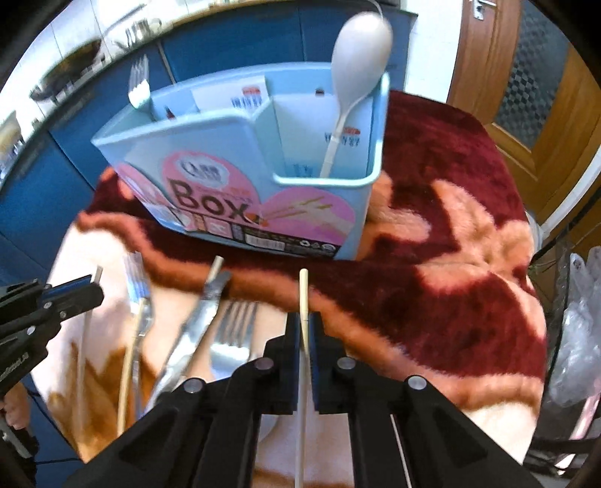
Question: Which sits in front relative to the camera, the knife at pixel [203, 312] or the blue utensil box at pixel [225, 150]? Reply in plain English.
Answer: Between the knife at pixel [203, 312] and the blue utensil box at pixel [225, 150], the one that comes first in depth is the blue utensil box.

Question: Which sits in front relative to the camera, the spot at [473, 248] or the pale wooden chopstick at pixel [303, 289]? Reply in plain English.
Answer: Between the spot at [473, 248] and the pale wooden chopstick at pixel [303, 289], the one that comes first in depth is the pale wooden chopstick at pixel [303, 289].

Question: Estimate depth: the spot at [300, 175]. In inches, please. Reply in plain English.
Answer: The spot at [300, 175] sits 6.4 in from the camera.

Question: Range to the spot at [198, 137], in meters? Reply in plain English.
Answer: In this image, the depth of the spot at [198, 137] is roughly 0.079 m.

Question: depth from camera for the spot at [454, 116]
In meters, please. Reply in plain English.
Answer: Measured from the camera, the spot at [454, 116] is 0.237 m away.

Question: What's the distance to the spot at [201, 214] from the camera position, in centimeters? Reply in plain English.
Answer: The spot at [201, 214] has a depth from the camera of 13.9 cm.

